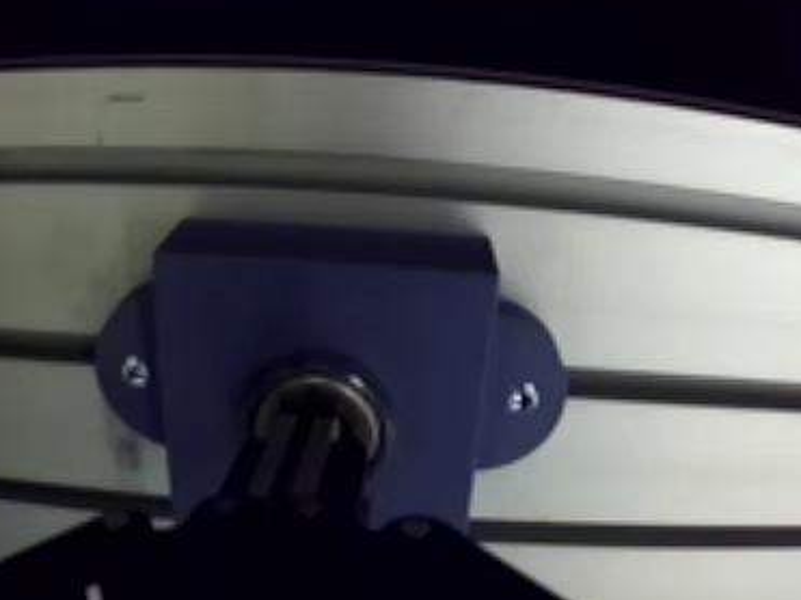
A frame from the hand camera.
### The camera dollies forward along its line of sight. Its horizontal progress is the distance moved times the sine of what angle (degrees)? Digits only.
22

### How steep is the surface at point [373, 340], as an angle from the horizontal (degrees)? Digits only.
1

